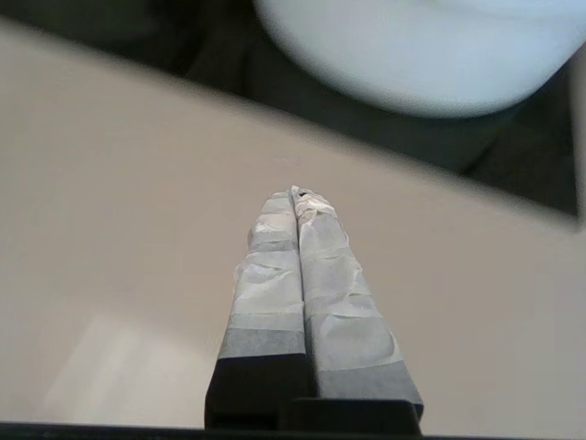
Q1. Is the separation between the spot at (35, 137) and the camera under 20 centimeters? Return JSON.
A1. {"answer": false}

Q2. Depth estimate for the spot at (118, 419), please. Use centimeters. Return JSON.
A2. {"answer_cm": 21.3}

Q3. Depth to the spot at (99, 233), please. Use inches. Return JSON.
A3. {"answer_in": 10.4}

